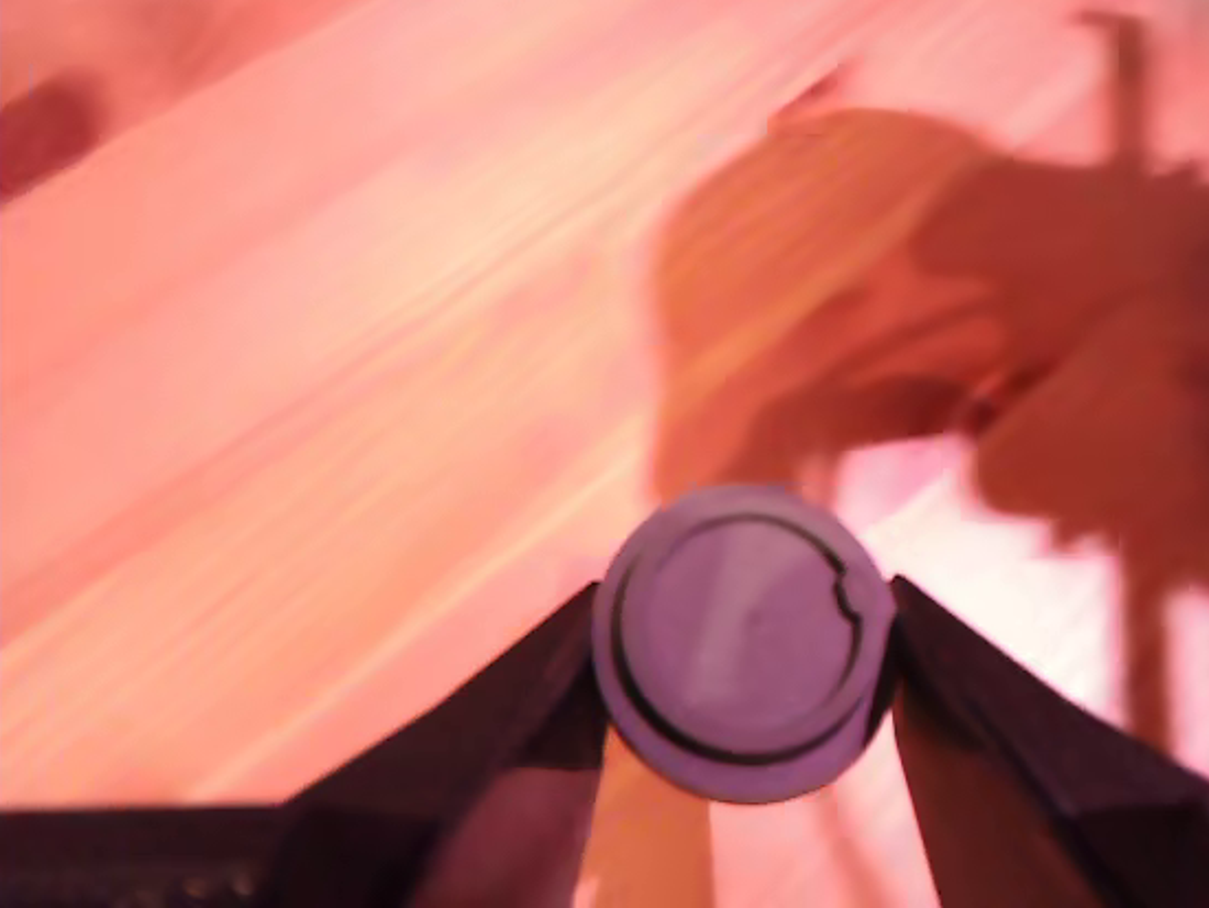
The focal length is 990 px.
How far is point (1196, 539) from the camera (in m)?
0.216
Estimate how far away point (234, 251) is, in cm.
23.2
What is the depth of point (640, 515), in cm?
21.1
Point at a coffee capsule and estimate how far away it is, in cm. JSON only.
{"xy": [746, 640], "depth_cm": 12.1}
